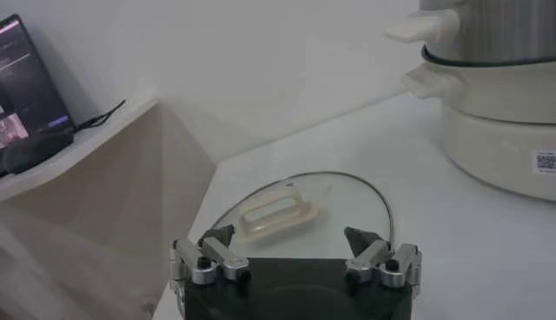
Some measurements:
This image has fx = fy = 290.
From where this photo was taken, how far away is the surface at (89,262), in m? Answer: 0.889 m
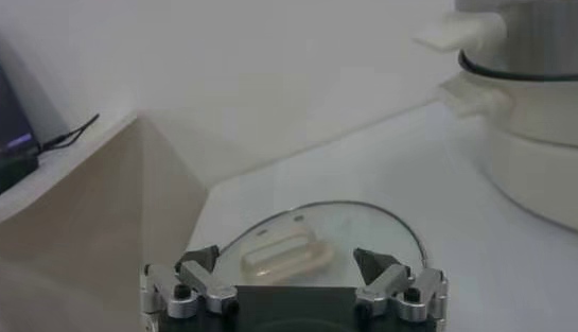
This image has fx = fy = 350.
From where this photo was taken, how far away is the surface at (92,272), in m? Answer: 0.812 m
